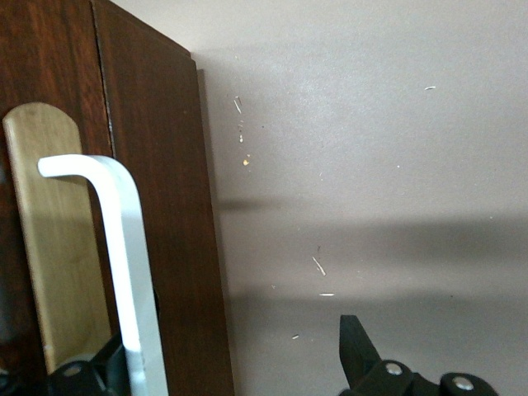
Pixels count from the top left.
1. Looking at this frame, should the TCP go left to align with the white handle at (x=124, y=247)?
yes
